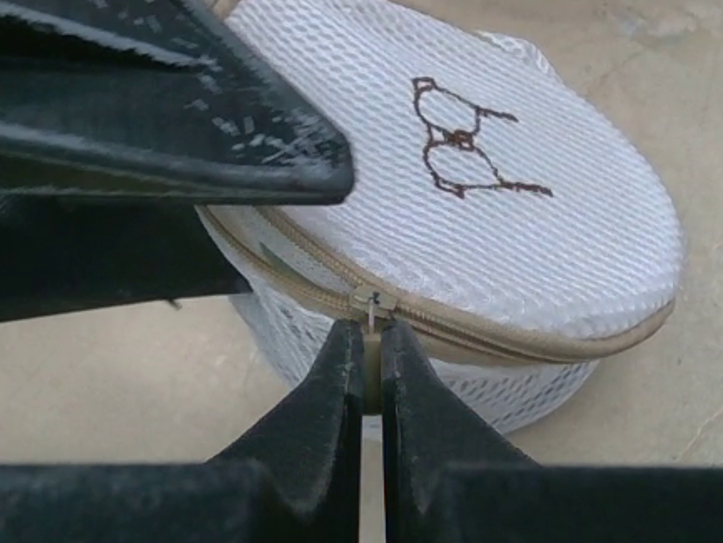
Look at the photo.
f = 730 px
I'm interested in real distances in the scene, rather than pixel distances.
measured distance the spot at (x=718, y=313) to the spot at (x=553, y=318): 5 in
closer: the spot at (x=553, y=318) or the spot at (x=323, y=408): the spot at (x=323, y=408)
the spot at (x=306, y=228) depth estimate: 6 in
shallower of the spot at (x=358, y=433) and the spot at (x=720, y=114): the spot at (x=358, y=433)
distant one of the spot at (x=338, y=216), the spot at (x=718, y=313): the spot at (x=718, y=313)
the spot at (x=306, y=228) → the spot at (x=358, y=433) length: 3 in
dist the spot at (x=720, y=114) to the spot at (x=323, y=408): 11 in
